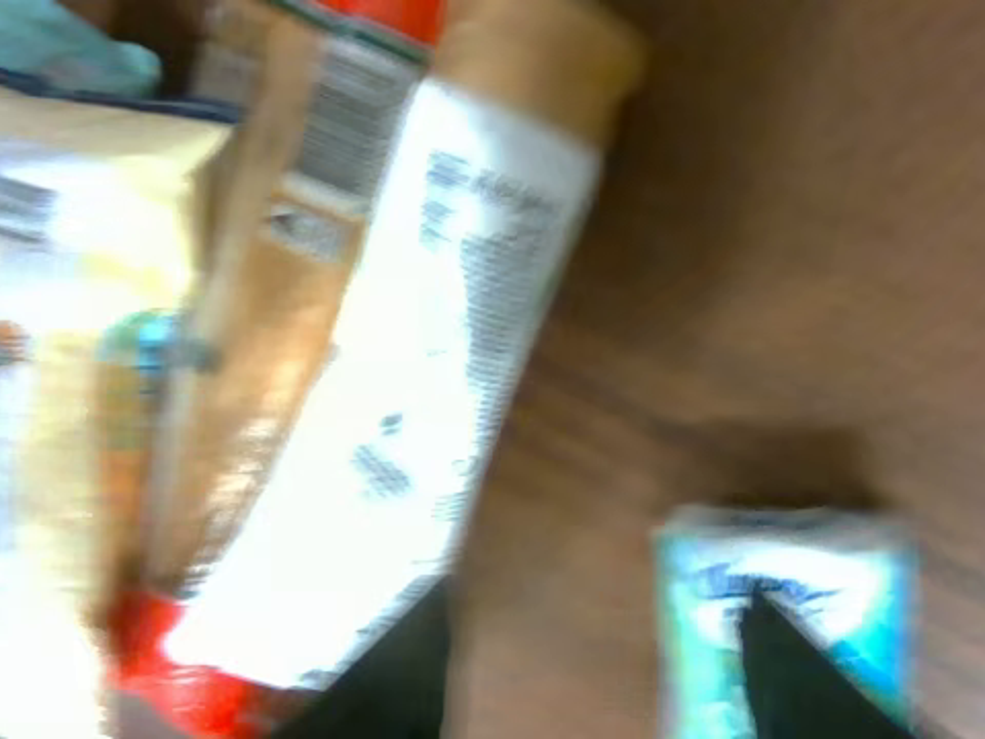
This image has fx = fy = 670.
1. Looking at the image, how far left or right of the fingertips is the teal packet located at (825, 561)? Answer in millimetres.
49 mm right
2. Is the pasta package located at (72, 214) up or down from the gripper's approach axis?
up
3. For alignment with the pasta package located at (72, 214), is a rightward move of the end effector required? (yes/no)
no
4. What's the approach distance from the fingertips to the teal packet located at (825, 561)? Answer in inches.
about 1.5 in
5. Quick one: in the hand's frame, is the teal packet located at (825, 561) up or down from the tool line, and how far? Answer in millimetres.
24 mm down
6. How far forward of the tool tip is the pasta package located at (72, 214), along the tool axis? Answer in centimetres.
about 9.5 cm
